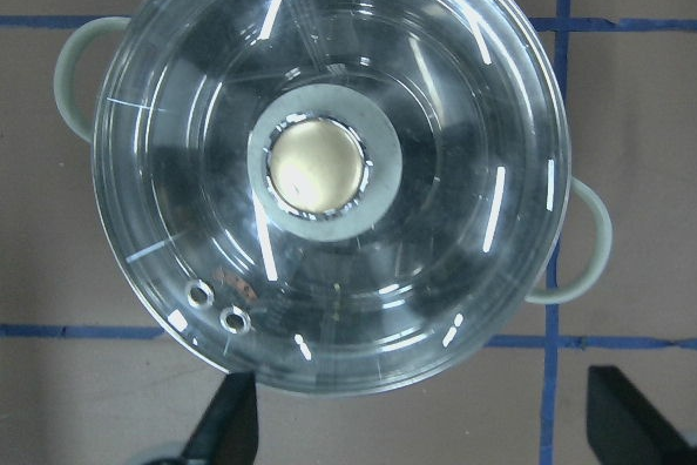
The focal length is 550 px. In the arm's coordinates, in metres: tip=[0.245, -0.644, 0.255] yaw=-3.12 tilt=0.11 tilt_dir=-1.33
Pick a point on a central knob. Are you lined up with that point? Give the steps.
Central knob: at (317, 162)
Where the gripper would land: (403, 255)
Error right in the image ~ -0.036 m
Error up in the image ~ 0.067 m
Image right, in the arm's axes = (cos(yaw), sin(yaw)) = (cos(-3.12), sin(-3.12)) = (-1.000, -0.022)
Image up, in the arm's axes = (-sin(yaw), cos(yaw)) = (0.022, -1.000)
Move = error right * image right + error up * image up = -0.036 * (-1.000, -0.022) + 0.067 * (0.022, -1.000) = (0.037, -0.066) m
New position = tip + move = (0.245, -0.644) + (0.037, -0.066) = (0.282, -0.710) m
Distance to move = sqrt(0.037**2 + (-0.066)**2) = 0.076 m
Lined up (within 0.02 m)? 0.076 >= 0.02, so no
